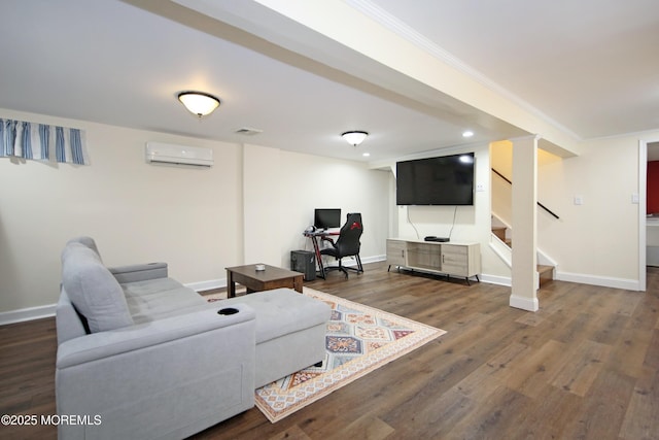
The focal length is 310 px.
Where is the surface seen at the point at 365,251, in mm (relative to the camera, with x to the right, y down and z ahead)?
(781, 702, 6777)

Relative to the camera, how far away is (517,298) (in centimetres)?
361

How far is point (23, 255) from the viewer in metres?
3.37

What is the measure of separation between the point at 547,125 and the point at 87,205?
5647 mm

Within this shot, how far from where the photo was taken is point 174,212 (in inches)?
170

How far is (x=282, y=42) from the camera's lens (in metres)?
1.65

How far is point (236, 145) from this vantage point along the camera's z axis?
16.0 ft

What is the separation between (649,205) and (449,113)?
21.0 feet

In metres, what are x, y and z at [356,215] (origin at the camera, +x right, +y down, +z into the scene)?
(0.46, -0.07, 5.21)

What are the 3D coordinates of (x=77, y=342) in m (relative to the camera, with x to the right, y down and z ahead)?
(-1.09, 0.53, 1.33)

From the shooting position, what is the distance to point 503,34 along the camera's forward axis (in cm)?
193

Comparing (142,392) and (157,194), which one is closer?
(142,392)

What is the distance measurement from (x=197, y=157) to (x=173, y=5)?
292cm

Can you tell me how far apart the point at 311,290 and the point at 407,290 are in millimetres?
1382

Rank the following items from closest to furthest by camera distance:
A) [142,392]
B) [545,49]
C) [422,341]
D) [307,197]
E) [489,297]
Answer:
[142,392]
[545,49]
[422,341]
[489,297]
[307,197]

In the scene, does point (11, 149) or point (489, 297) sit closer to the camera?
point (11, 149)

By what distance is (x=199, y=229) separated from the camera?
4.53 m

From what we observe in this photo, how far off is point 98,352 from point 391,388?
1650mm

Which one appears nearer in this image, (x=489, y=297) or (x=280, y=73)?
(x=280, y=73)

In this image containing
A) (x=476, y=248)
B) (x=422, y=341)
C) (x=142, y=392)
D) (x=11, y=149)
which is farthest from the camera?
(x=476, y=248)

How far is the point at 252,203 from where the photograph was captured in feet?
16.3

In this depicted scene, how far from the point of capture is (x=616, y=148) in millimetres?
4527

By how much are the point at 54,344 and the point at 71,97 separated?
226 centimetres
